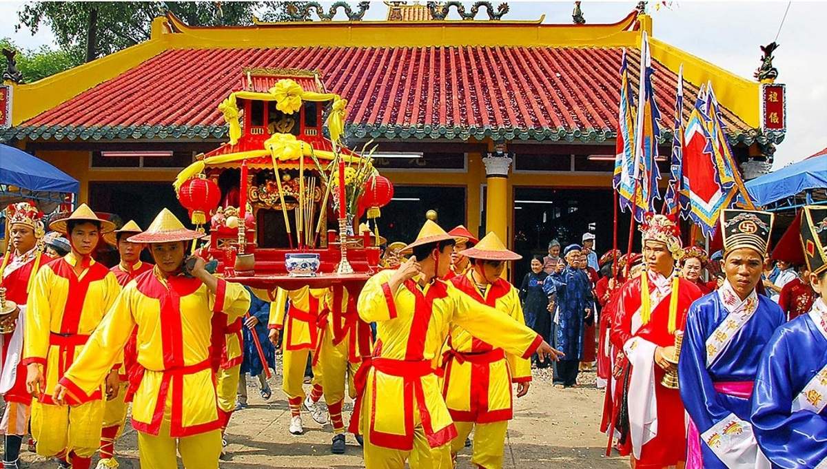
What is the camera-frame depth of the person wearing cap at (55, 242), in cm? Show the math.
Opposite edges: (44, 243), (69, 244)
Actual size across the view: about 19.6 cm
Size in the image = sqrt((69 - 44)^2 + (244 - 243)^2) = 25 px
Focal length: about 720 px
Depth = focal length * actual size / size in the image = 720 * 19.6 / 25 = 564.5 cm
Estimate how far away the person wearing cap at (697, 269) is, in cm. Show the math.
Opposite edges: (697, 246), (703, 294)
Actual size across the view: about 37.7 cm
Size in the image = sqrt((703 - 697)^2 + (294 - 246)^2) = 48 px
Depth = focal length * actual size / size in the image = 720 * 37.7 / 48 = 565.5 cm
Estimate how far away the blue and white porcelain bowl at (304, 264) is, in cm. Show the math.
Opposite edges: (284, 264), (320, 264)
Actual size across the view: about 26.7 cm
Size in the image = 320 - 284 = 36 px
Depth = focal length * actual size / size in the image = 720 * 26.7 / 36 = 534.0 cm
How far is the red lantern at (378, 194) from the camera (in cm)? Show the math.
Opposite edges: (378, 174), (378, 217)
Actual size across the view: about 38.7 cm
Size in the image = 217 - 174 = 43 px
Depth = focal length * actual size / size in the image = 720 * 38.7 / 43 = 648.0 cm
